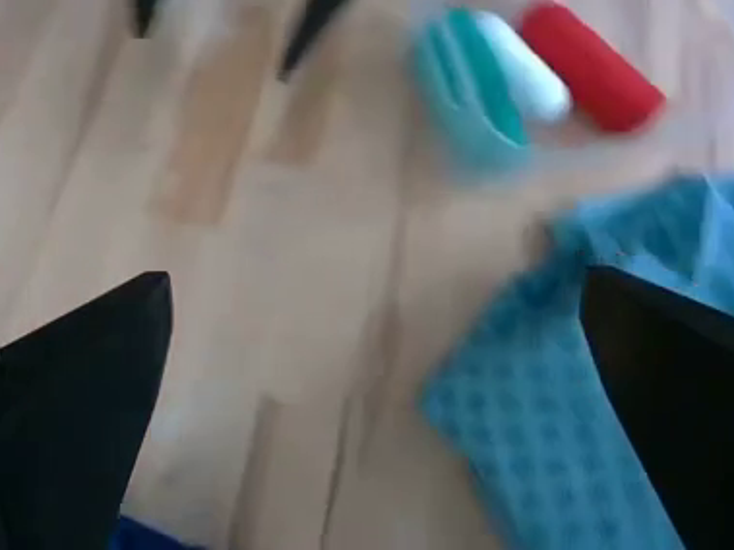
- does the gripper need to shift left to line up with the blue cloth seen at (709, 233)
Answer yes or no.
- No.
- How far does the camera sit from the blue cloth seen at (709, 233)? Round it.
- Roughly 35 centimeters.
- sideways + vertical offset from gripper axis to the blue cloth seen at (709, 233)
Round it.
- 20 centimeters right, 9 centimeters down.
